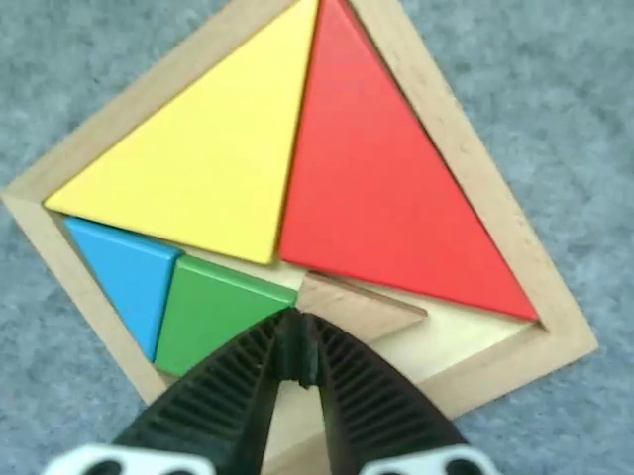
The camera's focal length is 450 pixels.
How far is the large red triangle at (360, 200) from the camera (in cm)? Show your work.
True size ≈ 4.7 cm
Edge pixels: (280, 249), (438, 153)
Apparent size = √((438 − 280)² + (249 − 153)²) = 185 px
Depth = focal length × true size ÷ apparent size = 450 × 4.7 ÷ 185 = 11.4 cm
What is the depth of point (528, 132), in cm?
11.4
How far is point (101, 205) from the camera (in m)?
0.124
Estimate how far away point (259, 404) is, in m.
0.095
